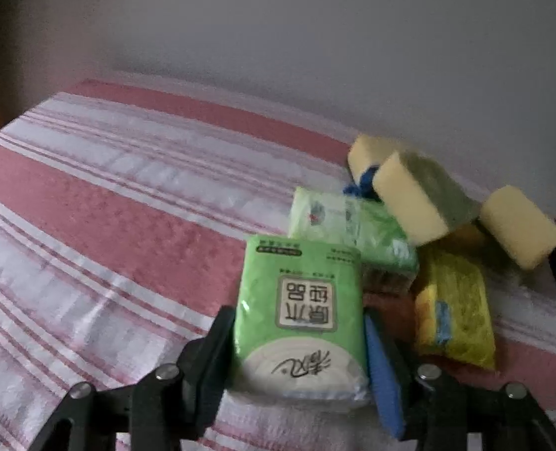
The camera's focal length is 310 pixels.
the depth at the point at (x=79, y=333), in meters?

Roughly 0.125 meters.

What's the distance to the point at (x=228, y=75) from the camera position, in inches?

13.6 inches or so.

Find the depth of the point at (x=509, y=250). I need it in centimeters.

It's about 19.2 centimeters away.

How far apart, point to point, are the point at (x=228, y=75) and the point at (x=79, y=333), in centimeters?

My estimate is 33.1 centimeters.

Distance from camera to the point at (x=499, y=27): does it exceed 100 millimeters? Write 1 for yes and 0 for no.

1

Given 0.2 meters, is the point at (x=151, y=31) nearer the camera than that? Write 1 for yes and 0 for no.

0

